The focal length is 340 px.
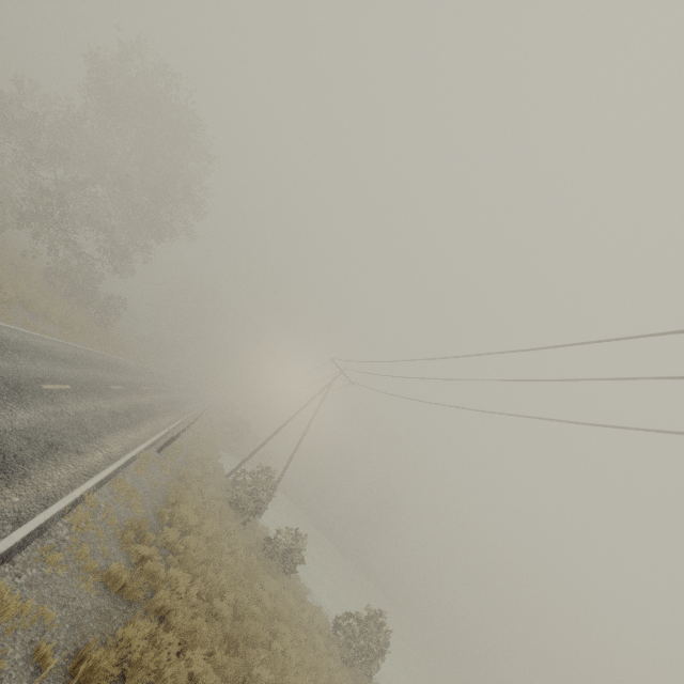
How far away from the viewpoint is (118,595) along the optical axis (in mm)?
7258

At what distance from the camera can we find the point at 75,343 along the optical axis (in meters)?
21.2

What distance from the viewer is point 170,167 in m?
28.7

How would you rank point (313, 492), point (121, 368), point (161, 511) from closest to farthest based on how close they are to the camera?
point (161, 511), point (121, 368), point (313, 492)

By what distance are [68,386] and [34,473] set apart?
23.4ft

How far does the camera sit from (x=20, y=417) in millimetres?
9102

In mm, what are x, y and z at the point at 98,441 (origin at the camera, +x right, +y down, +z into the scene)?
(-8515, 3499, 11977)

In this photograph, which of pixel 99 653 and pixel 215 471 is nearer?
pixel 99 653

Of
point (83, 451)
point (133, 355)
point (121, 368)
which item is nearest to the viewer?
point (83, 451)

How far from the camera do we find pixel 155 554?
892 cm

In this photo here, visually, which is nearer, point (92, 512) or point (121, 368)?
point (92, 512)

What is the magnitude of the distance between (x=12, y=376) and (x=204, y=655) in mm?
9655

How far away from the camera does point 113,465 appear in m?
11.6

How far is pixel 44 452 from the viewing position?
345 inches

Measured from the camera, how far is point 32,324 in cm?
1727

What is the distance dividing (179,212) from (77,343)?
1686cm

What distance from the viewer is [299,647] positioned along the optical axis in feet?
40.2

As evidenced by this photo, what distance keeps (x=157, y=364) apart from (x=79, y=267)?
72.0ft

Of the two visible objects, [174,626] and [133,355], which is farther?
[133,355]

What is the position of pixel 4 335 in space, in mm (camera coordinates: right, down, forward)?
(-12648, -261, 12828)
